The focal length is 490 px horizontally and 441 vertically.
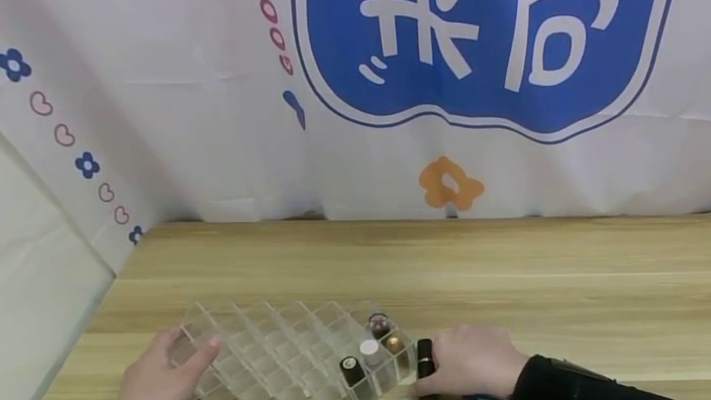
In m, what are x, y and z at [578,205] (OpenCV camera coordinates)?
(0.326, 0.006, 0.674)

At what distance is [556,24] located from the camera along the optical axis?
496 millimetres

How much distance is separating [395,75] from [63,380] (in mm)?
529

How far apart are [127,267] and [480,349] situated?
0.524 metres

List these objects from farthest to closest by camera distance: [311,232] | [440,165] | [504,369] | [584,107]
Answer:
[311,232]
[440,165]
[584,107]
[504,369]

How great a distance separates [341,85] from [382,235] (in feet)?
0.829

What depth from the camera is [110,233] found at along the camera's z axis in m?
0.731

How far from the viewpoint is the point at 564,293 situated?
1.892ft

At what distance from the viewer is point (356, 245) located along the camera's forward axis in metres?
0.712

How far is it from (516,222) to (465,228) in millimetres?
79

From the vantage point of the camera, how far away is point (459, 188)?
679 millimetres

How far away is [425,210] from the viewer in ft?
2.373

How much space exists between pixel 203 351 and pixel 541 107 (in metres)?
0.471

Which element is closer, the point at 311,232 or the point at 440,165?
the point at 440,165

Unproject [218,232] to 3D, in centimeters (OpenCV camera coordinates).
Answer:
(-19.8, 5.8, 78.5)

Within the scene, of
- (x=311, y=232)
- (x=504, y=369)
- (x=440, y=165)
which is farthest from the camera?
(x=311, y=232)

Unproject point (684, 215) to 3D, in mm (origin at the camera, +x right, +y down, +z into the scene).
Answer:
(508, 20, 675)

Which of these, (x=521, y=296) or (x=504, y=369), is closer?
(x=504, y=369)

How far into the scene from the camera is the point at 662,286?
0.558 metres

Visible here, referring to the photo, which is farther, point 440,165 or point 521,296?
point 440,165

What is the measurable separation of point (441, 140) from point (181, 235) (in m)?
0.421

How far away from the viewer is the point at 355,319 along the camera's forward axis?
537 millimetres

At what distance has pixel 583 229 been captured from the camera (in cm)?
66.7
